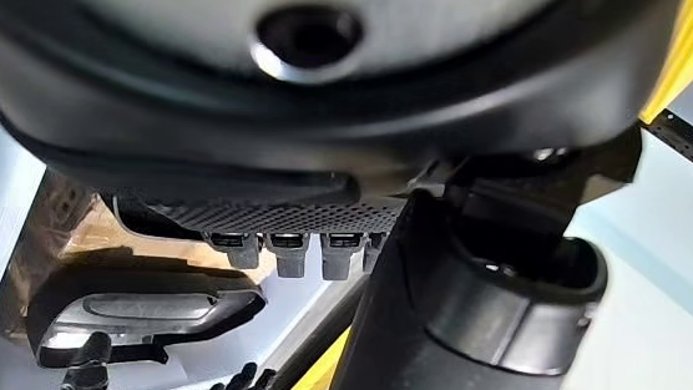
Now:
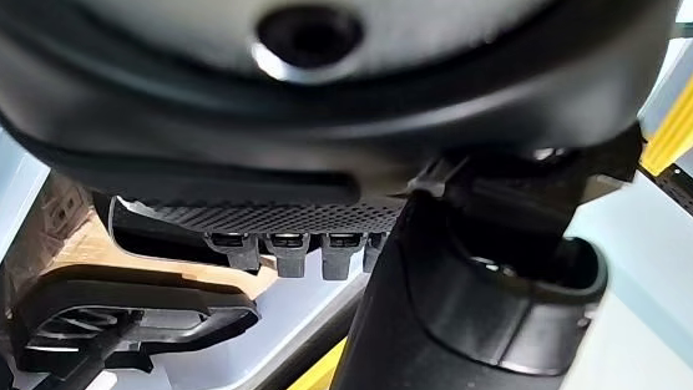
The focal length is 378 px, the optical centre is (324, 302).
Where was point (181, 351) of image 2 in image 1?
[193, 341]
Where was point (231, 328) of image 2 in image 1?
[239, 315]
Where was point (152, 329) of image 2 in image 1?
[163, 320]
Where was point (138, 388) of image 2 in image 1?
[156, 378]
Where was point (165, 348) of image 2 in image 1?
[177, 339]
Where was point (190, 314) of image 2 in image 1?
[198, 303]
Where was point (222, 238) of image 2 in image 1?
on the gripper
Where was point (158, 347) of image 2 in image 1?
[171, 338]
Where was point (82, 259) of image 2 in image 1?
[90, 250]
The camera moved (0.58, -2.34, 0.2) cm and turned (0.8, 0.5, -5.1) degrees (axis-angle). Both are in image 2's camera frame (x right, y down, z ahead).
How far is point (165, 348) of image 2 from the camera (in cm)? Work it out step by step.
Same point in image 1: (177, 339)
Lens distortion: small
Corrected for the turn = (177, 339) rotated by (-0.8, -0.5, 5.1) degrees = (170, 331)
Parallax in y = 331 − 348 = -17 px
Pixels from centre = 331 − 302 = 29 px
Depth = (focal length × move down − pixels from centre × move ahead) / parallax = (378 × (-2.34) − 29 × 0.2) / (-17) = (-884.52 − 5.8) / (-17) = -890.32 / (-17) = 52.4 cm
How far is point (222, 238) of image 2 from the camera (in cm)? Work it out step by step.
Same point in image 1: it moves with the camera, so can't triangulate
Depth by eye ≈ 13.3 cm
